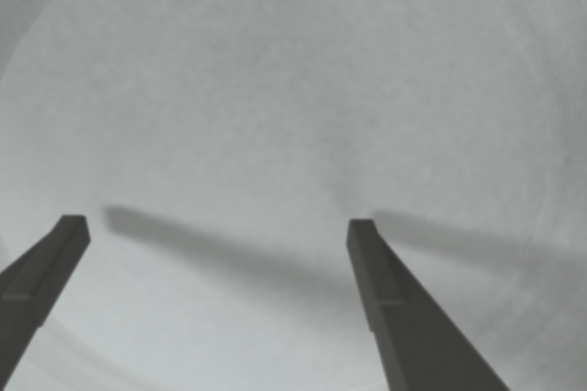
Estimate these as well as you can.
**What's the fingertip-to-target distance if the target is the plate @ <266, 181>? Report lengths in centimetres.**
The gap is 1.7 cm.

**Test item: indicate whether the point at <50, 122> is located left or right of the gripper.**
Left, I think.

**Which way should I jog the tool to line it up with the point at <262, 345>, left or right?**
Right, I think.

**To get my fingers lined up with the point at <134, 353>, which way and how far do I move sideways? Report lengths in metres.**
My estimate is 0.031 m to the left.

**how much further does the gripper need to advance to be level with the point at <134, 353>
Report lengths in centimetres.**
Looks like 0.8 cm.

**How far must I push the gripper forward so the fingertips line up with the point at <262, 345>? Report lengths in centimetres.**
0.8 cm or so.

